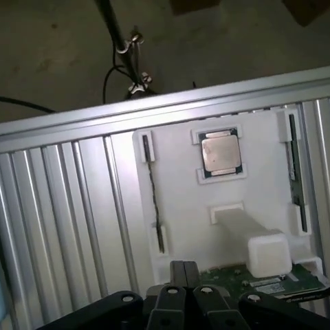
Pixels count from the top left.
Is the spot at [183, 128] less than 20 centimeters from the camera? no
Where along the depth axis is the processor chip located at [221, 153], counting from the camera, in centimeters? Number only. 31.1
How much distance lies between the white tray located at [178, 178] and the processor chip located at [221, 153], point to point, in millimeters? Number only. 58
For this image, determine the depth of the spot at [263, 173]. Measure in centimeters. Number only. 32.5
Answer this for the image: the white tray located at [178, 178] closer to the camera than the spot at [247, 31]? yes
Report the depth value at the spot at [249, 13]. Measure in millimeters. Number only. 1183
